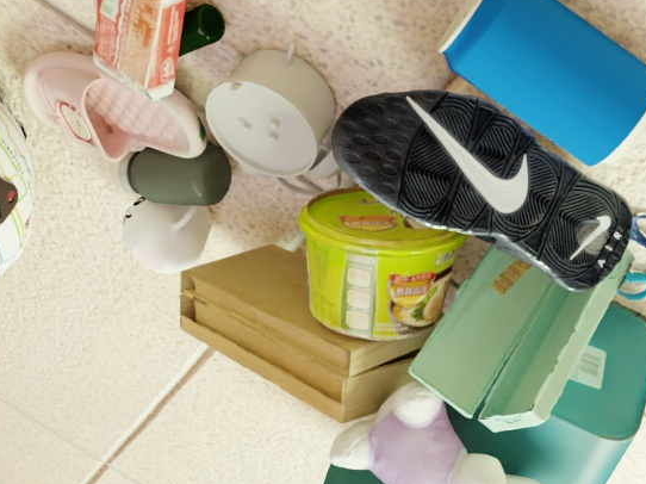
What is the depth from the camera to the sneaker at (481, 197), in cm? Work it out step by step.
Edges: (343, 112), (629, 241)
Real size parallel to the image plane ≈ 24.5 cm
Size in pixels = √((629 − 343)² + (241 − 112)²) = 314 px
Focal length ≈ 1090 px
Depth = focal length × real size ÷ size in pixels = 1090 × 24.5 ÷ 314 = 85.0 cm
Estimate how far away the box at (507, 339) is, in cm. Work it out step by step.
Edges: (624, 252), (529, 428)
Real size parallel to the image plane ≈ 16.4 cm
Size in pixels = √((624 − 529)² + (428 − 252)²) = 200 px
Depth = focal length × real size ÷ size in pixels = 1090 × 16.4 ÷ 200 = 89.4 cm
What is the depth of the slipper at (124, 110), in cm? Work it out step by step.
Edges: (23, 76), (205, 148)
Real size parallel to the image plane ≈ 18.6 cm
Size in pixels = √((205 − 23)² + (148 − 76)²) = 196 px
Depth = focal length × real size ÷ size in pixels = 1090 × 18.6 ÷ 196 = 103.4 cm
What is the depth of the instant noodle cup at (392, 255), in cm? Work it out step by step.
Edges: (304, 238), (466, 238)
Real size parallel to the image plane ≈ 14.2 cm
Size in pixels = 466 − 304 = 162 px
Depth = focal length × real size ÷ size in pixels = 1090 × 14.2 ÷ 162 = 95.5 cm
